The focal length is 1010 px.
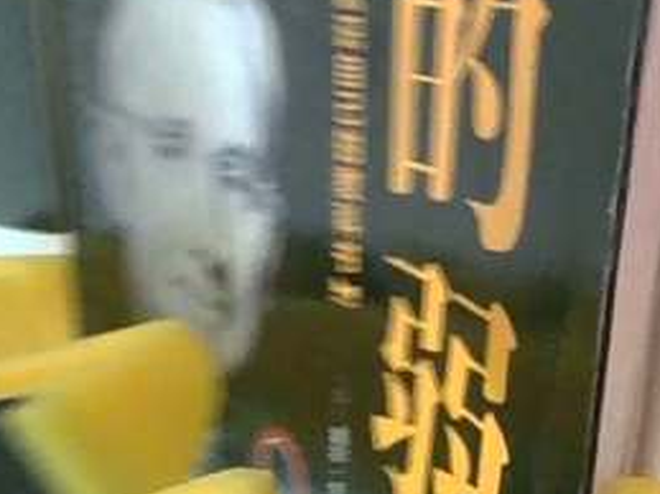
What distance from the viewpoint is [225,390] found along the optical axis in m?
0.172

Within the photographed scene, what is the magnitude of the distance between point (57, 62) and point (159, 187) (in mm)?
34

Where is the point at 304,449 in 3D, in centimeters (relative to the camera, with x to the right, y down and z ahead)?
(-0.4, 3.1, 16.2)

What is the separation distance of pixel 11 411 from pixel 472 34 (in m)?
0.074

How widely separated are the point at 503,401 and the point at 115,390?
0.053 m

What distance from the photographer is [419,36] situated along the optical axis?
0.422 feet

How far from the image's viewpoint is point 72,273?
7.97 inches

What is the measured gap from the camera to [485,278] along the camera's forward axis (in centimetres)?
13.1

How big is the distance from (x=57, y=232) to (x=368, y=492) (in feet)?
0.277

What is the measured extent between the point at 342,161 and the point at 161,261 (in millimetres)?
49

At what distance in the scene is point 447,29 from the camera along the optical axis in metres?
0.126

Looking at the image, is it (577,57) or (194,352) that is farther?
(194,352)

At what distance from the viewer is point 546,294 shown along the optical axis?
0.411 feet

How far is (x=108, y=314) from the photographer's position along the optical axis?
7.71 inches

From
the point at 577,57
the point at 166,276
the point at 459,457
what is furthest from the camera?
the point at 166,276

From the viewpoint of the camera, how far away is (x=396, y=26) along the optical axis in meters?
0.131

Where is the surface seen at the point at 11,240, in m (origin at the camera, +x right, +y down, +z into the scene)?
(-0.067, -0.002, 0.223)

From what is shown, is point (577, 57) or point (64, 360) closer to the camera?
point (577, 57)

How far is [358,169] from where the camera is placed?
0.141 metres

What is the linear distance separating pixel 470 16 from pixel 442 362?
4.7cm

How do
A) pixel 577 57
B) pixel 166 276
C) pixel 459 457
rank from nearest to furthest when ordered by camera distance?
pixel 577 57, pixel 459 457, pixel 166 276

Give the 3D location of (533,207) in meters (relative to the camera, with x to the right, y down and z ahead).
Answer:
(0.025, -0.005, 0.124)
